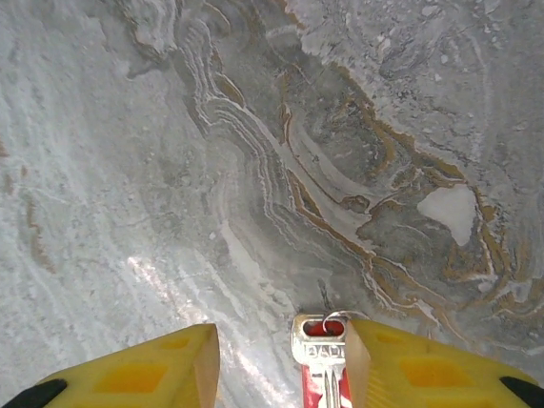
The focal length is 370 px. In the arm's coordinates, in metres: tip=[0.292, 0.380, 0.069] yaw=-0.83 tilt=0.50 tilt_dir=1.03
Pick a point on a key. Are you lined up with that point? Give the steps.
Key: pixel (320, 353)
Going straight down, the gripper lands at: (302, 295)
Gap right in the image ≈ 0.007 m
Gap up in the image ≈ -0.020 m
Image right, in the arm's axes = (cos(yaw), sin(yaw)) = (cos(-0.83), sin(-0.83)) = (0.675, -0.738)
Image up, in the arm's axes = (-sin(yaw), cos(yaw)) = (0.738, 0.675)
Move = gap right × image right + gap up × image up = 0.007 × (0.675, -0.738) + (-0.020) × (0.738, 0.675) = (-0.010, -0.019) m
Goal = tip + move = (0.292, 0.380) + (-0.010, -0.019) = (0.282, 0.361) m
Distance to move = √((-0.010)² + (-0.019)²) = 0.021 m
Lined up (within 0.02 m)? 0.021 ≥ 0.02, so no
